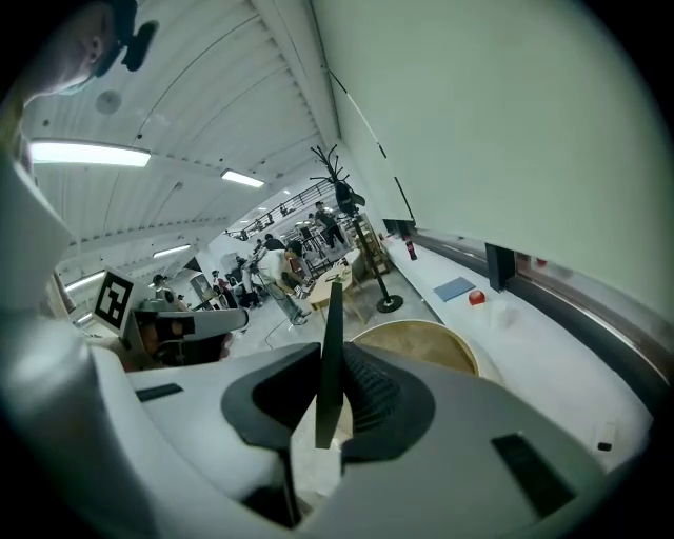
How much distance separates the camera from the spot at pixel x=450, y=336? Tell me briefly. Measured from the camera, the spot at pixel x=450, y=336 is 52.1 cm away.
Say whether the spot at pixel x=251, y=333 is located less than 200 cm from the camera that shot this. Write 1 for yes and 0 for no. 0
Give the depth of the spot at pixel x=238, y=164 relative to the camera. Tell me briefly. The spot at pixel x=238, y=164 appears at a camera distance of 242.2 cm.
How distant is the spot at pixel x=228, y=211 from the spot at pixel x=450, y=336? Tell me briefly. From the spot at pixel x=450, y=336 to the spot at pixel x=228, y=211 it is 528.0 cm.
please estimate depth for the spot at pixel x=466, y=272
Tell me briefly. The distance between the lens and the spot at pixel x=466, y=272 is 88.1 cm.
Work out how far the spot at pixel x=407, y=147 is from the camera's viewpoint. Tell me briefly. The distance from the camera to the spot at pixel x=407, y=147 is 81.4 cm.
